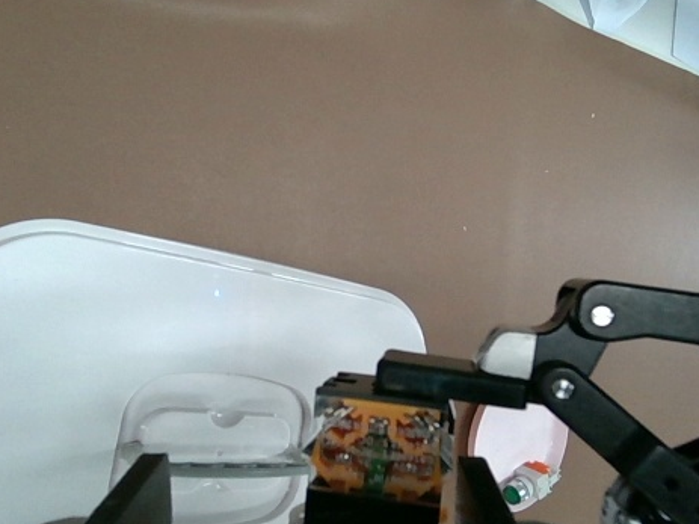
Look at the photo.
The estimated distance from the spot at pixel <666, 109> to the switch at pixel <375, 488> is 96.8 centimeters.
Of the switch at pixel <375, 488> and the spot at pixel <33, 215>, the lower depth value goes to the switch at pixel <375, 488>.
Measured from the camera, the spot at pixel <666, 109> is 91.6 centimeters away.
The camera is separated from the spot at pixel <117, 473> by 31.8 centimeters.
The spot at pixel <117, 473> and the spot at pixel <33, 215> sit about 21.1 centimeters from each other.
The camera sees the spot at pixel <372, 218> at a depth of 60.0 centimeters.
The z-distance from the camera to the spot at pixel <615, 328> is 15.3 centimeters.
